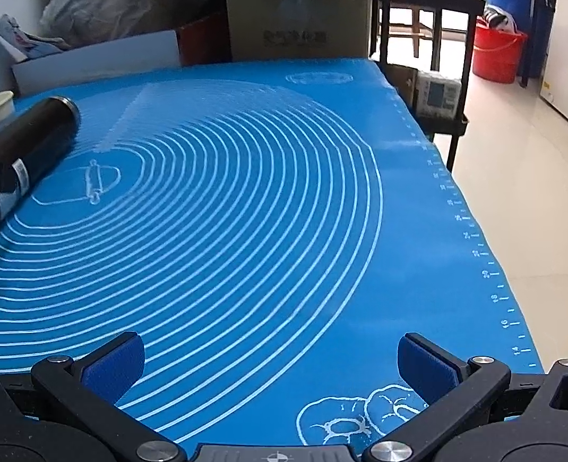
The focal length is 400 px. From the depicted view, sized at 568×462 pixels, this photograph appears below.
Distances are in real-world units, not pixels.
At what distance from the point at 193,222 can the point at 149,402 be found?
14.2cm

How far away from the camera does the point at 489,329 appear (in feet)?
0.657

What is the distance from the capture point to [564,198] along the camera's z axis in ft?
3.640

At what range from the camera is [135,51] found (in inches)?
23.00

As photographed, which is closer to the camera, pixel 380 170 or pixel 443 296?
pixel 443 296

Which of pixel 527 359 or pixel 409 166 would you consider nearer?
pixel 527 359

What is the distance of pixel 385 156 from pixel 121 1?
558 millimetres

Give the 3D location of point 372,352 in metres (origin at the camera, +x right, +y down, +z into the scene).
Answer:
(0.046, 0.063, 0.196)

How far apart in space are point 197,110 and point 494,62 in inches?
81.77

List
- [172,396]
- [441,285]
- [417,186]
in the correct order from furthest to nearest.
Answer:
[417,186] > [441,285] > [172,396]

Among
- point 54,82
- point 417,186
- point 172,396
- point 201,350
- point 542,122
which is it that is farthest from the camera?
point 542,122

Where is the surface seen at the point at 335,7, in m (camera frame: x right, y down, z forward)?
(0.087, -0.374, 0.584)

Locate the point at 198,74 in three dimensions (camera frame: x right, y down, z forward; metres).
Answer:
(-0.130, -0.241, 0.567)

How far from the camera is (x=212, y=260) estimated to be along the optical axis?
0.255 metres

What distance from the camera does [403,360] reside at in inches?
5.07

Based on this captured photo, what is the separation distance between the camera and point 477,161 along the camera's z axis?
128.5cm

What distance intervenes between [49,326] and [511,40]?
7.781 feet

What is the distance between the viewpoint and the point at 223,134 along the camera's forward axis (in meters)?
0.395

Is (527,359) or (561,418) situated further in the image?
(527,359)

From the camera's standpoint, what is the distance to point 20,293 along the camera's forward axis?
0.773 ft

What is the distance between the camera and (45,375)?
0.076m

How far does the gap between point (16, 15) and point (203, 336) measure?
2.748ft

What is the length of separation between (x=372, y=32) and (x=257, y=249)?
23.00 inches
